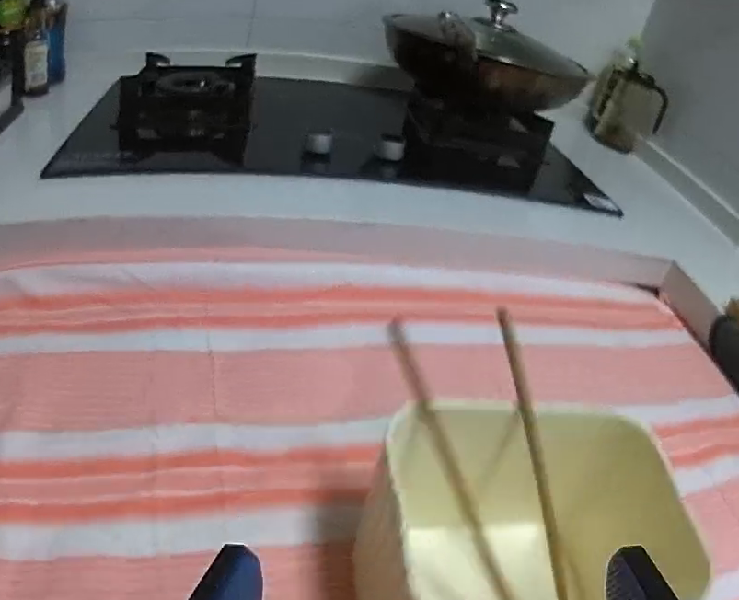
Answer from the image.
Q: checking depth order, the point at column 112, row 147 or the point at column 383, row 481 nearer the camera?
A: Should be the point at column 383, row 481.
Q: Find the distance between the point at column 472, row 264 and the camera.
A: Somewhere near 24.6 inches.
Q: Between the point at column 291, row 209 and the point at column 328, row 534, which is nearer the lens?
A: The point at column 328, row 534 is the nearer one.
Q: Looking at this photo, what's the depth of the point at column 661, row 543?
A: It's about 10.5 inches away.
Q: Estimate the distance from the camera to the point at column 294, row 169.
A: Roughly 25.6 inches.
